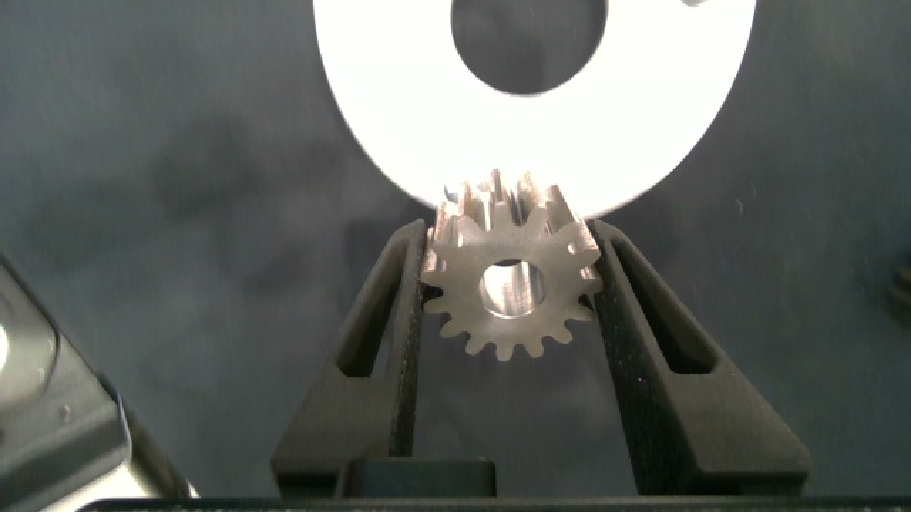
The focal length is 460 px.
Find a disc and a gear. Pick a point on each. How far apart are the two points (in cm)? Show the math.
Disc: pixel (599, 134), depth ≈ 15.5 cm
Gear: pixel (510, 256), depth ≈ 10.1 cm
Difference across the image ≈ 5.5 cm
Depth difference = 15.5 - 10.1 = 5.4 cm
Total distance = √(difference across the image² + depth difference²) = √(5.5² + 5.4²) = 7.7 cm
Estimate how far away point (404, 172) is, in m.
0.17
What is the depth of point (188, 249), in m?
0.19
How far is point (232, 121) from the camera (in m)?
0.17
